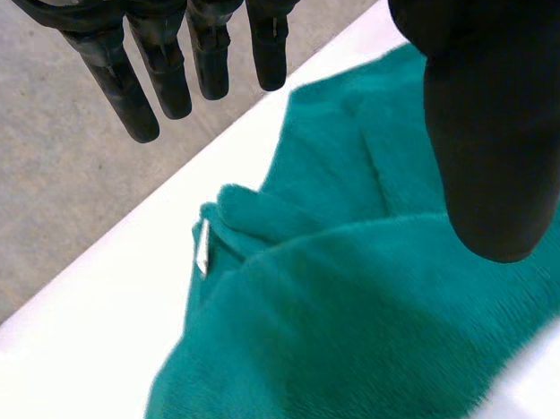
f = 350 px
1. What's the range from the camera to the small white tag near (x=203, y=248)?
0.412 metres, roughly.
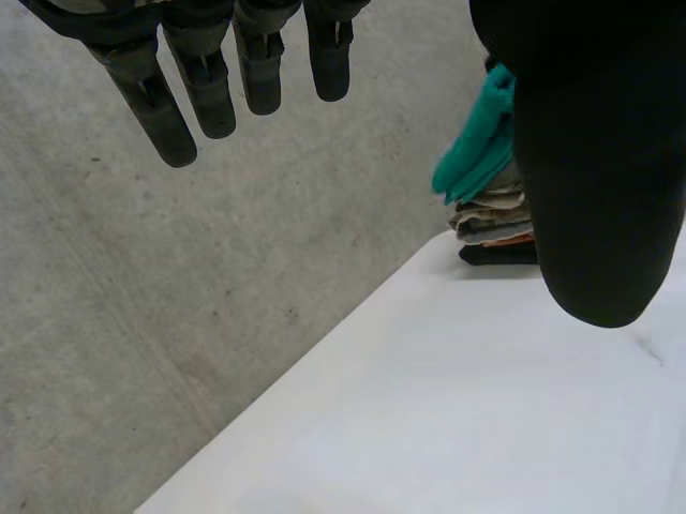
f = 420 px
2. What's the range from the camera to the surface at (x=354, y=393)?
0.536 metres, roughly.
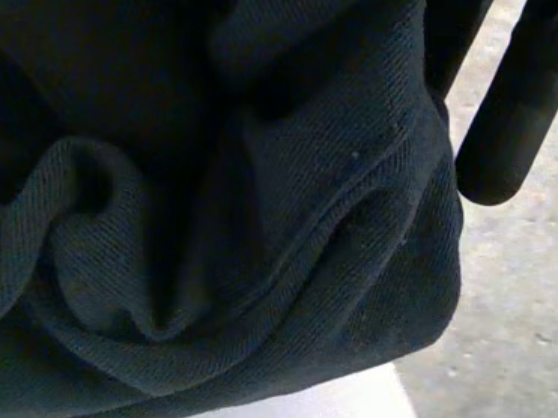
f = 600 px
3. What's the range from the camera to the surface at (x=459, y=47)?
0.147 metres, roughly.
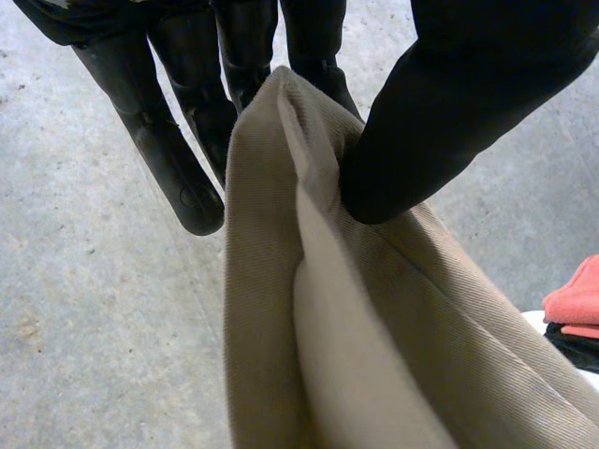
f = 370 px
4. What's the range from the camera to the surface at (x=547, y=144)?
1.069 metres, roughly.
